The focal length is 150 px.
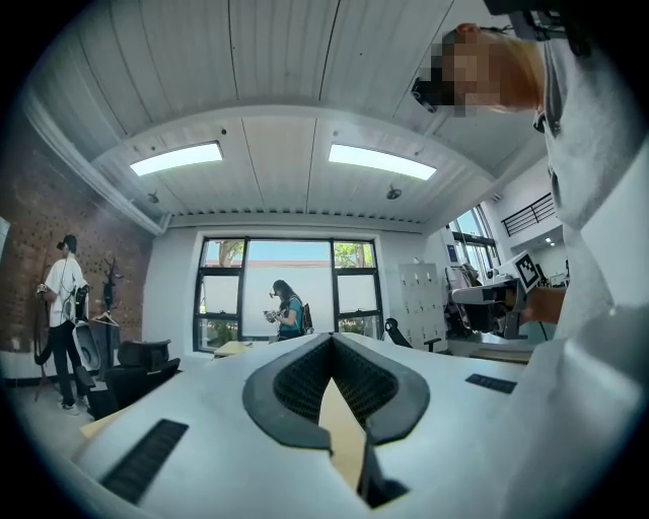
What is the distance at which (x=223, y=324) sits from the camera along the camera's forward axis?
241.9 centimetres

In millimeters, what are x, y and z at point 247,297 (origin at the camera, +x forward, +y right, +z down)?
(2615, -1498, 707)

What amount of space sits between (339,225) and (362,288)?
1.337 meters

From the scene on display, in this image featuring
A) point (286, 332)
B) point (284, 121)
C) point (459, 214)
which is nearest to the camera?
point (284, 121)

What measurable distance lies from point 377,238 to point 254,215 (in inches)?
98.56

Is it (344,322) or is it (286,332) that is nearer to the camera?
(286,332)

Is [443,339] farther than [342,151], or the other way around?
[443,339]

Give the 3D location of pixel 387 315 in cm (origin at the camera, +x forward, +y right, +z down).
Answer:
(274.0, 113.4, 108.0)

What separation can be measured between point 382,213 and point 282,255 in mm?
2187

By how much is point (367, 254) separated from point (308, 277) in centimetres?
135.7

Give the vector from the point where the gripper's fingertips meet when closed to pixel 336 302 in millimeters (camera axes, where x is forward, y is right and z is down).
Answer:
(2718, 134, 760)

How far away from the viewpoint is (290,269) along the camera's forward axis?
2934mm

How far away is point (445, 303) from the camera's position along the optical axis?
9.193 feet

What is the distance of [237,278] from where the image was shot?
2671 mm

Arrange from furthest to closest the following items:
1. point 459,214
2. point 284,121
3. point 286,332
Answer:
point 459,214 → point 286,332 → point 284,121

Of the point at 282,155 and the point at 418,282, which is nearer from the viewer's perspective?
the point at 282,155

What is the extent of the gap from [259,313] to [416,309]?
8.990 ft

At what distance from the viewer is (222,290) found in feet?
8.405

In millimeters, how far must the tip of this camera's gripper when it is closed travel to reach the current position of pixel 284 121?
1838

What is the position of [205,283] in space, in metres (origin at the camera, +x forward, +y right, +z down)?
(2.512, -2.409, 0.466)

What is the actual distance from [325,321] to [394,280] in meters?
1.469

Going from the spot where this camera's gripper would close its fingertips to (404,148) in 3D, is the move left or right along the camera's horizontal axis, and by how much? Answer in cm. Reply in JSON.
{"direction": "right", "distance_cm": 90.1}

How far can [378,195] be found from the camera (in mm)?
2373

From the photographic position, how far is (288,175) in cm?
190.1

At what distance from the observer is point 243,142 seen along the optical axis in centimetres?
132.6

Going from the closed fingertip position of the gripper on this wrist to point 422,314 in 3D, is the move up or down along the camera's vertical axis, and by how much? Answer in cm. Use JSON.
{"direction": "down", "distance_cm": 88.0}

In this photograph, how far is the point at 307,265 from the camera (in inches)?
118.48
